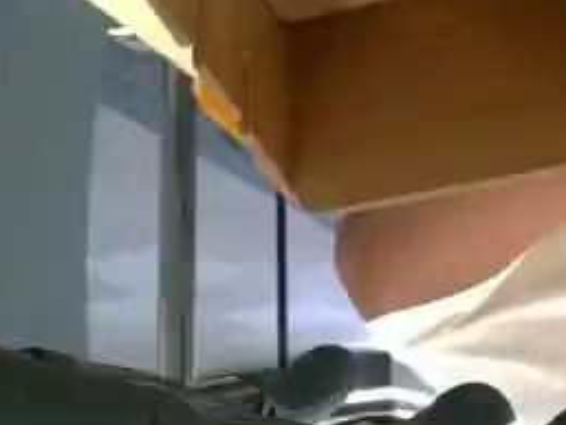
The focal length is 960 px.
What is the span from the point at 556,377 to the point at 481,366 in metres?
0.058

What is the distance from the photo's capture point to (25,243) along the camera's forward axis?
137.3cm

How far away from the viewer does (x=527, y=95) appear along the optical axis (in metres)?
0.257

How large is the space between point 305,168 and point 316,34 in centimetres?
4.4

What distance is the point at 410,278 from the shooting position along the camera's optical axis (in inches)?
25.65

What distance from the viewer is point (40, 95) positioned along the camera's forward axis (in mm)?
1425

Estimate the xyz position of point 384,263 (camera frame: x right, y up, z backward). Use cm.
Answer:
(7.1, -3.4, -65.1)

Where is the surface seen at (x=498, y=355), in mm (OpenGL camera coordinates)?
(164, -108, -707)

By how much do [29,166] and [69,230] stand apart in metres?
0.109

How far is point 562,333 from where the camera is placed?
2.304 feet

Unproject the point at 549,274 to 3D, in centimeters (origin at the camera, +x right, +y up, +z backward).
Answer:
(20.6, -4.8, -71.5)

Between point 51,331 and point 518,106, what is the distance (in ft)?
3.956

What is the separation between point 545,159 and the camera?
24.9 cm

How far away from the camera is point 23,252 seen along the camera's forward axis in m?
1.365

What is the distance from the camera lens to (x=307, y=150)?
0.286 metres

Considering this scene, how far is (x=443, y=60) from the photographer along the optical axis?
0.273 meters
